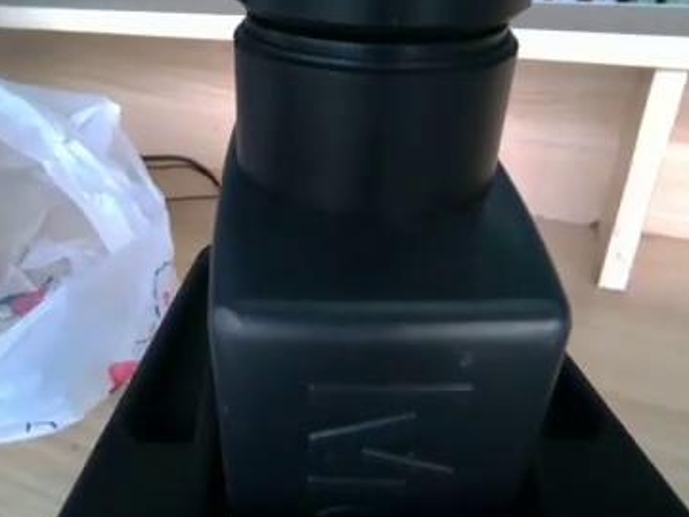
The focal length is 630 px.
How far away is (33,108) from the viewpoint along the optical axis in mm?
409

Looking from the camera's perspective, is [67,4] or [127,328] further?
[67,4]

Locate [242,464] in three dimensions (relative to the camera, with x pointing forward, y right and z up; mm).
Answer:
(69, -12, -23)

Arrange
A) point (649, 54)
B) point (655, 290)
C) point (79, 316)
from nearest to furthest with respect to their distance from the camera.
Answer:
point (79, 316), point (649, 54), point (655, 290)

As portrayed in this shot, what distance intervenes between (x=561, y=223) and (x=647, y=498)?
493 mm

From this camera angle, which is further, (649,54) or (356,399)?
(649,54)

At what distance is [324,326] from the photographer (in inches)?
2.36

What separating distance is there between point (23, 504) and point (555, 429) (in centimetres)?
29.0

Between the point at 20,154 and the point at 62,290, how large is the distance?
191 mm

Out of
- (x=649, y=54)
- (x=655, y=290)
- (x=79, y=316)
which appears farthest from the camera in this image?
(x=655, y=290)

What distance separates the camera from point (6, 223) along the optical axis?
472 millimetres

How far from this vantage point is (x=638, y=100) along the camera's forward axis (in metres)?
0.407

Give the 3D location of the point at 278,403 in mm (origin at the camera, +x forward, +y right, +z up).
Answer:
(64, -7, -15)

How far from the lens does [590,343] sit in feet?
1.325

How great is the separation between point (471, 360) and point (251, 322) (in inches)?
0.86

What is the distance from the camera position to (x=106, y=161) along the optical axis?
41.8cm

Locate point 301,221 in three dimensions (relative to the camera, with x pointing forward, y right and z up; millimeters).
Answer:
(71, -5, 4)

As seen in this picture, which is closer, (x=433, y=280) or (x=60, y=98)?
(x=433, y=280)

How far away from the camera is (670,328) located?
0.418 meters

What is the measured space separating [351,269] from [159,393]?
0.037 metres

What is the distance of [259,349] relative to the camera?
2.37 inches

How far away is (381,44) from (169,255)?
34.6cm

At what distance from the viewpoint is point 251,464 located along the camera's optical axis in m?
0.069
